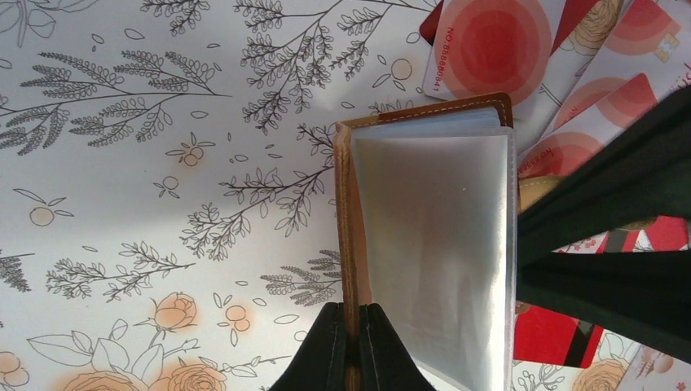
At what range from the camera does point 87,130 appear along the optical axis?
0.137 meters

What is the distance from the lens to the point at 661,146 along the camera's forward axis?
0.260ft

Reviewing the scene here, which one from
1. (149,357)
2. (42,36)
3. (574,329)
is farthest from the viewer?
(574,329)

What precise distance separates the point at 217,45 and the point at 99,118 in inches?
2.15

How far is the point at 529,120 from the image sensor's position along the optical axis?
16.3 centimetres

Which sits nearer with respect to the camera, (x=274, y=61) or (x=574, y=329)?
(x=274, y=61)

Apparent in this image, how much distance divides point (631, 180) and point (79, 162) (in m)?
0.182

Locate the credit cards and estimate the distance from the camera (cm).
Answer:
(489, 49), 15.4 cm

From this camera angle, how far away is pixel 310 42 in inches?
5.64

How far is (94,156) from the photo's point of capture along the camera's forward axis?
0.457 feet

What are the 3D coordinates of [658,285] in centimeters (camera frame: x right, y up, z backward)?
(9.3, -2.7, -10.5)

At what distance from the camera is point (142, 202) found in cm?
14.5

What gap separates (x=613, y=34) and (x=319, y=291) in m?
0.179

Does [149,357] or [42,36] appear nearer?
[42,36]

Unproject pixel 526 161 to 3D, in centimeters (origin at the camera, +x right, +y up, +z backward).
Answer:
(8.4, 1.5, -16.4)

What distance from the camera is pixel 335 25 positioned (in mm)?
143

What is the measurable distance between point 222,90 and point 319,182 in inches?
2.16

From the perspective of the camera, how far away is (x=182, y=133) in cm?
14.3
